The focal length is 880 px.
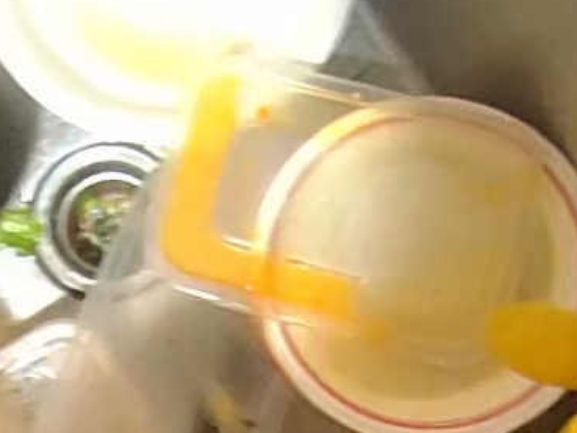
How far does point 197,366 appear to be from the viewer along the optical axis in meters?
0.576

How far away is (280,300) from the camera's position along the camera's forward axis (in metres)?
0.514

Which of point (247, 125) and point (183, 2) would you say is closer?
point (247, 125)

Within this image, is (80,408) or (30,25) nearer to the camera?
(80,408)

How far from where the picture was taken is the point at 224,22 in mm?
610

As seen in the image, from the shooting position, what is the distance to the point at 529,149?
1.667 feet

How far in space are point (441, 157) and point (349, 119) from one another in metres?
0.056

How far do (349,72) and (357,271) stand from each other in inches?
7.20

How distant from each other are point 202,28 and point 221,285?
0.658 feet

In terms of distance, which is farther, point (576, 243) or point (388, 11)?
point (388, 11)

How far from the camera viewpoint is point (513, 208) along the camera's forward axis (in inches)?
20.19

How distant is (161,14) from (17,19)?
0.323ft

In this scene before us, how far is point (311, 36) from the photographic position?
1.982 ft

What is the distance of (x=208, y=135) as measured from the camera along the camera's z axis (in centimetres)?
51.4

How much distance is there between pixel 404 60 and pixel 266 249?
0.653ft

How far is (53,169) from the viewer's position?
24.52 inches

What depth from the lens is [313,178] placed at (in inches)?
20.24

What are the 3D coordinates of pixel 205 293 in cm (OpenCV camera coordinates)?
(-4.8, 4.4, 50.3)

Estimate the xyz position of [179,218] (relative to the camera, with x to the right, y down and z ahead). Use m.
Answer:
(-0.064, 0.001, 0.505)

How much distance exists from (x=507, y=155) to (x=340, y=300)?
0.125 m

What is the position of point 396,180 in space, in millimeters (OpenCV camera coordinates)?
(61, -21, 515)
